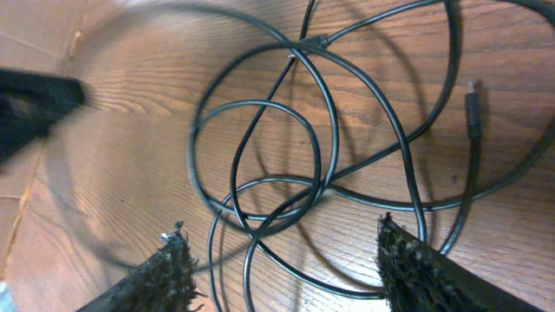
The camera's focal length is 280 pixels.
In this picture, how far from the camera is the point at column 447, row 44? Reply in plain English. It's about 0.178 m away.
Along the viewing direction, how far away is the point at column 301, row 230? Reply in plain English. Roughly 0.215 m.
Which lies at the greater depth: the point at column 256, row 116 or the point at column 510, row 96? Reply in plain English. The point at column 256, row 116.
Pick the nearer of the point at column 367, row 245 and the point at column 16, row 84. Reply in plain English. Should be the point at column 16, row 84.
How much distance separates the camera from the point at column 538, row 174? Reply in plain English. Somewhere near 0.140 m.
